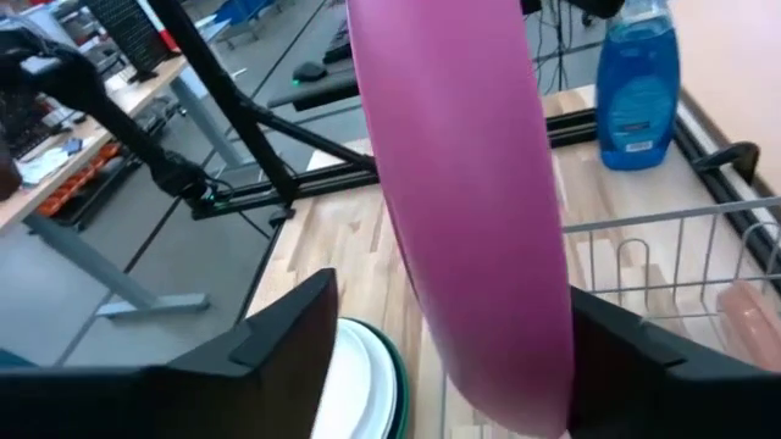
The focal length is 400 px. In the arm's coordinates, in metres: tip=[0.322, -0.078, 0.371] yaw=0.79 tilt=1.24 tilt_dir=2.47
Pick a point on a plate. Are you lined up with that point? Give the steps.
Plate: at (470, 209)
Spot straight below the gripper: (432, 287)
Offset right in the image ≈ 0.015 m
Offset up in the image ≈ -0.023 m (measured in the arm's xy plane; from this camera angle, the point appears above the landing spot)
Image right, in the arm's axes = (cos(yaw), sin(yaw)) = (cos(0.79), sin(0.79)) = (0.704, 0.710)
Image up, in the arm's axes = (-sin(yaw), cos(yaw)) = (-0.710, 0.704)
Move = offset right × image right + offset up × image up = 0.015 × (0.704, 0.710) + (-0.023) × (-0.710, 0.704) = (0.027, -0.006) m
New position = tip + move = (0.322, -0.078) + (0.027, -0.006) = (0.349, -0.084) m
Distance to move = √(0.027² + (-0.006)²) = 0.028 m
Lined up (within 0.02 m)? 0.028 ≥ 0.02, so no
